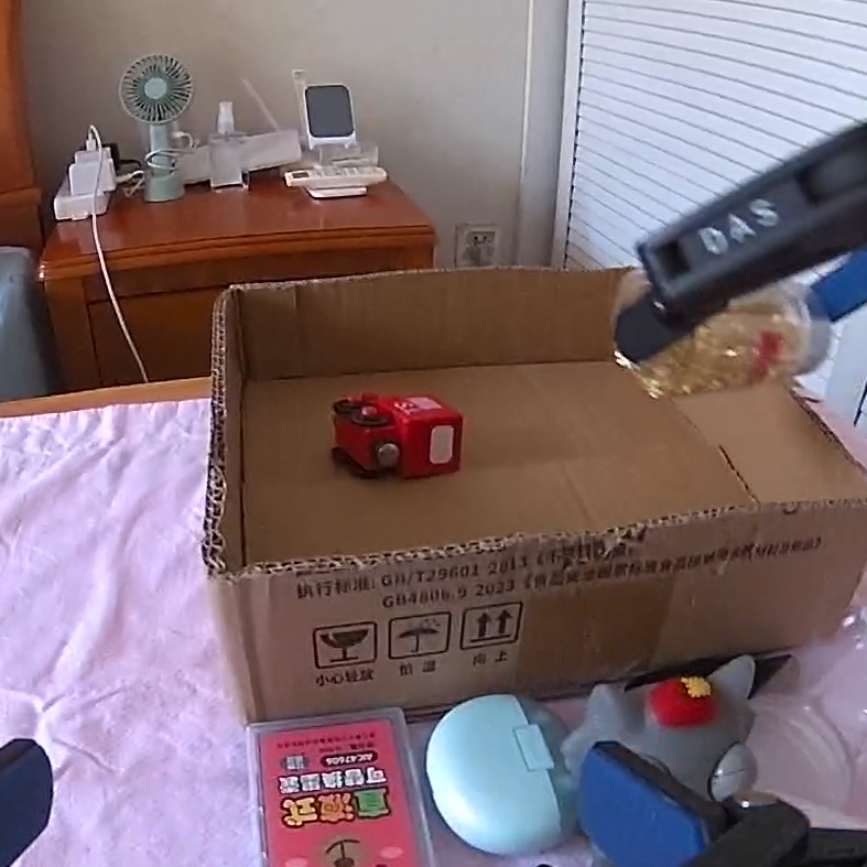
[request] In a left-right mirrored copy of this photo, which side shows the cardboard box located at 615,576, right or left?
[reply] Left.
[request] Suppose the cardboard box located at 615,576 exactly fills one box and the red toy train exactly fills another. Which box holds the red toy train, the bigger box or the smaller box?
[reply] The smaller box.
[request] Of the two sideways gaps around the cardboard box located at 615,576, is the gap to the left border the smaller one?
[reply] No.
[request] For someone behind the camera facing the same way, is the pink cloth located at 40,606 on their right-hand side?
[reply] No.
